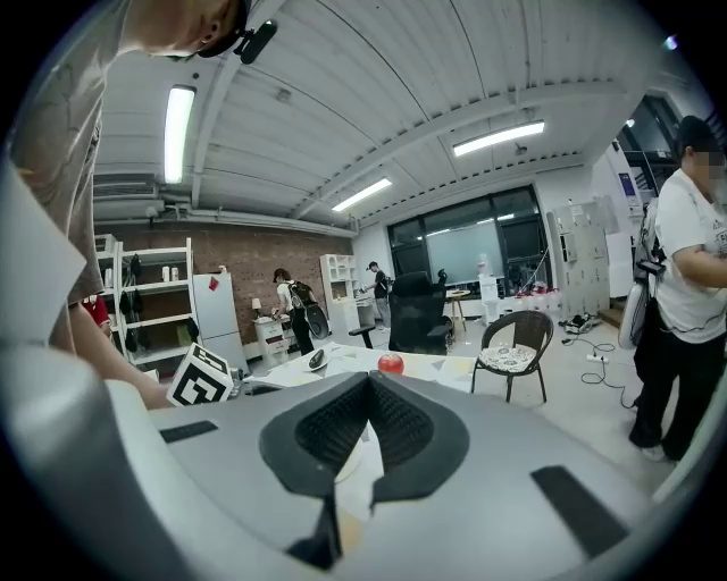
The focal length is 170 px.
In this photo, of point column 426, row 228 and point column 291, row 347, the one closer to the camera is point column 291, row 347.
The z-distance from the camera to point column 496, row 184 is 266 centimetres.
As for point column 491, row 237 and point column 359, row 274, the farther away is point column 359, row 274.
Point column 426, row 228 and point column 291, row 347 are 402 centimetres apart.
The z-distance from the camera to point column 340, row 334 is 379 centimetres.
